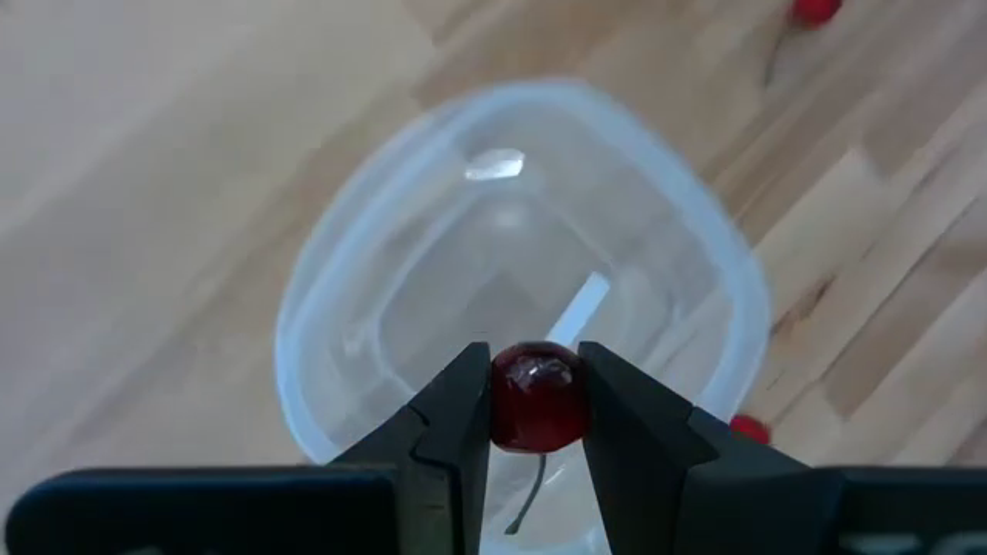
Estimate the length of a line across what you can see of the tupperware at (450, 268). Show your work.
Actual size ~ 21.7 cm
Endpoints: (289, 286), (742, 238)
Size in pixels = sqrt((742 - 289)**2 + (286 - 238)**2) = 456 px
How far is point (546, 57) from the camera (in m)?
0.215
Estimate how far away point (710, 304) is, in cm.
25.5
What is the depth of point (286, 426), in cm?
20.7
